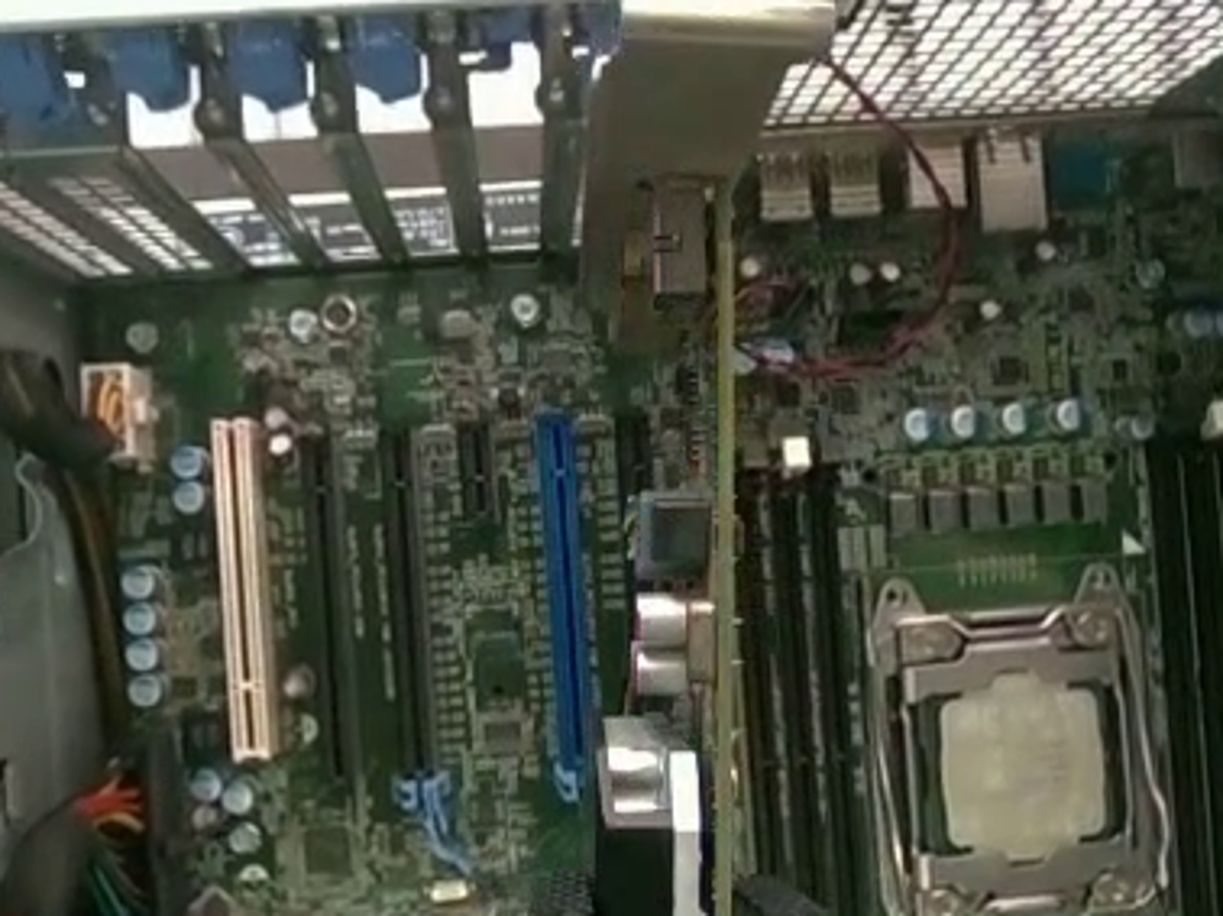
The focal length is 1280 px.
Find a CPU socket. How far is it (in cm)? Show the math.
Location: (1017, 759)
Edge pixels: (871, 775), (1154, 749)
Size in pixels = sqrt((1154 - 871)^2 + (775 - 749)^2) = 284 px
Actual size: about 7.7 cm
Distance from the camera = focal length * actual size / size in pixels = 1280 * 7.7 / 284 = 34.7 cm
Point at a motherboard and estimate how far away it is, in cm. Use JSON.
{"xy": [438, 661], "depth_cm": 33.4}
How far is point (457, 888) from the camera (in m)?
0.331
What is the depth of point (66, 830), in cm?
27.5
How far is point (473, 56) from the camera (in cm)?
22.5
